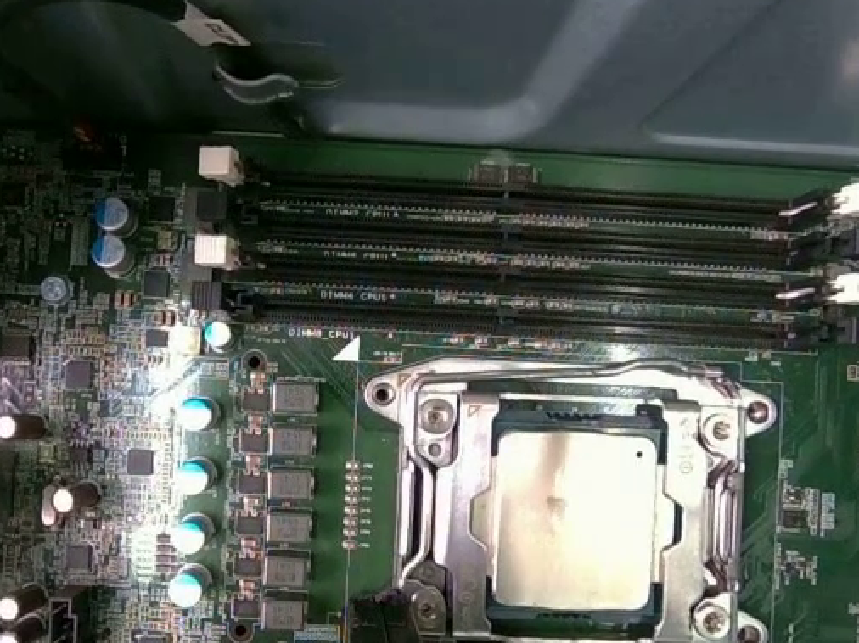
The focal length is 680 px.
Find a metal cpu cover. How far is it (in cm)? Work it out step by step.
Location: (598, 521)
Endpoints: (398, 512), (739, 515)
Size in pixels = sqrt((739 - 398)^2 + (515 - 512)^2) = 341 px
Real size ≈ 8.3 cm
Depth = focal length * real size / size in pixels = 680 * 8.3 / 341 = 16.6 cm
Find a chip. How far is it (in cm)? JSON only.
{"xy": [138, 460], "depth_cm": 16.6}
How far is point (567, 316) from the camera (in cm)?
16.6
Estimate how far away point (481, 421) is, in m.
0.161
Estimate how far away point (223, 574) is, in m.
0.166
